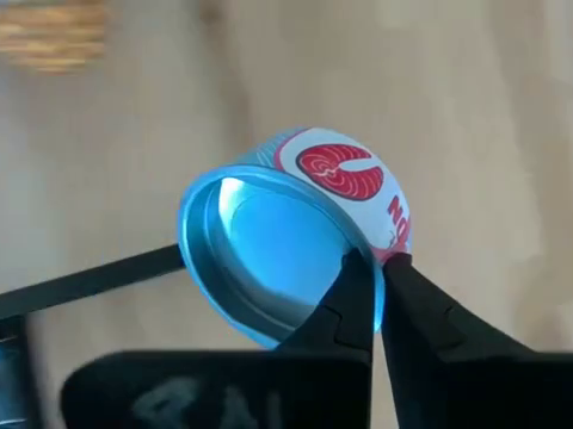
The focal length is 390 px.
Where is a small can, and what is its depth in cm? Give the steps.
Pixel: (278, 232)
Endpoints: (183, 255), (409, 216)
Apparent size = √((409 − 183)² + (255 − 216)²) = 229 px
Physical size ≈ 7.2 cm
Depth = focal length × physical size / apparent size = 390 × 7.2 / 229 = 12.3 cm
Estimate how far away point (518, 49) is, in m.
0.366
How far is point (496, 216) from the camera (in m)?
0.356
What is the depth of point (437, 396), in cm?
6.0
